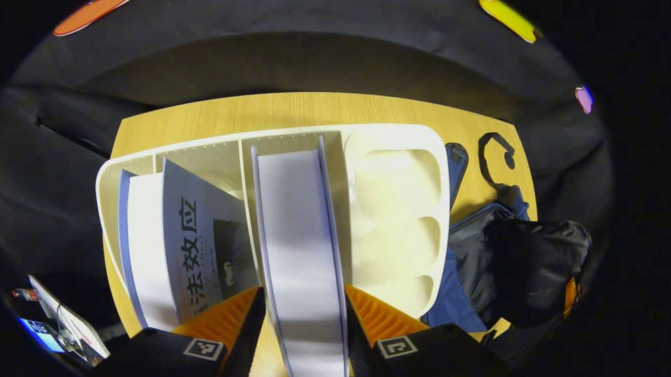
Tell me the distance between the camera and the point at (301, 165). A rough figure will do. Use a full sentence.
Answer: Measured from the camera, the point at (301, 165) is 4 inches away.
Compare the depth of the point at (166, 306) and the point at (419, 129). Which is farther? Use a full sentence.
Answer: Of the point at (166, 306) and the point at (419, 129), the one with the larger depth is the point at (419, 129).
Tell me how far into the scene the point at (357, 180) sits, measured from the camera. A rough figure will do. Tell me briefly.
Answer: The scene depth at the point at (357, 180) is 7 inches.
The point at (258, 180) and the point at (469, 170): which is further from the camera? Use a full sentence.
Answer: Out of the point at (258, 180) and the point at (469, 170), the one further from the camera is the point at (469, 170).
Please estimate how far the point at (419, 129) lies from the point at (211, 296). A rough figure will do. Use a full sentence.
Answer: distance from the point at (419, 129) to the point at (211, 296) is roughly 9 inches
